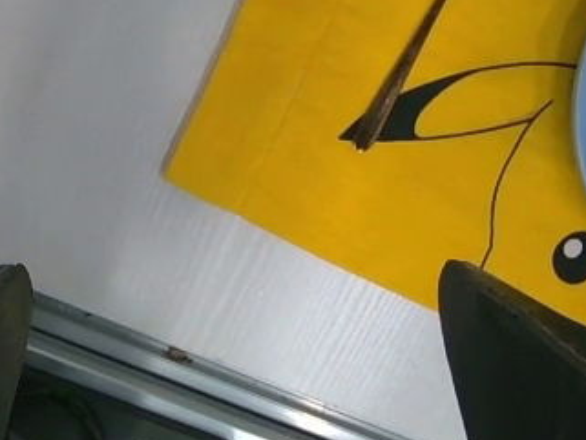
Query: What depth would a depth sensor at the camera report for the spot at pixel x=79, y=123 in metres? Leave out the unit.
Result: 0.332
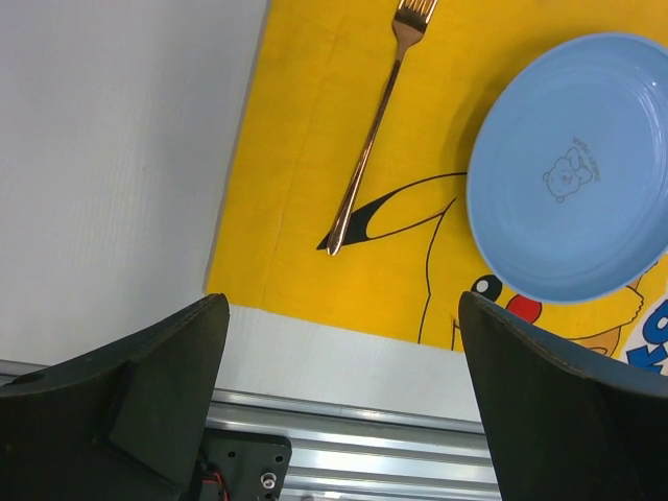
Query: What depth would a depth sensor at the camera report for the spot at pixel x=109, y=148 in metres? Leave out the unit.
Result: 0.262
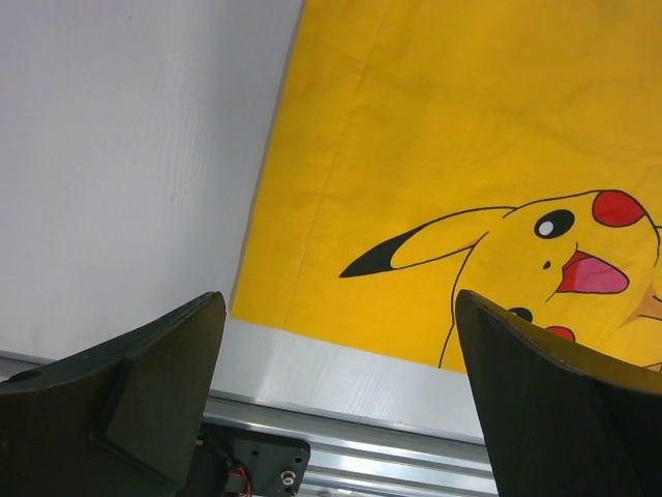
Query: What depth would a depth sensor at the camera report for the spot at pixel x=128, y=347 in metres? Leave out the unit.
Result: 0.092
